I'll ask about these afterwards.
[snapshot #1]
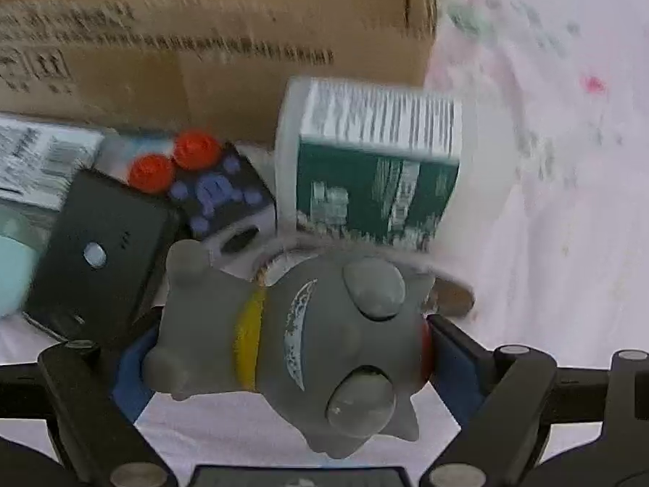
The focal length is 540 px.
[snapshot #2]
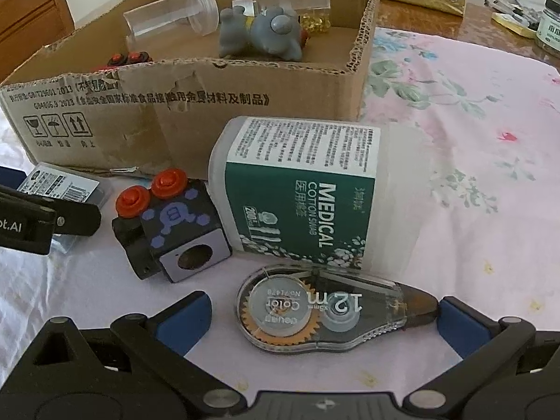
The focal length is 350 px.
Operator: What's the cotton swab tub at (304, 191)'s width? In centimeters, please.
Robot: Width-wise, the cotton swab tub at (304, 191) comes in at 8.1 centimeters.
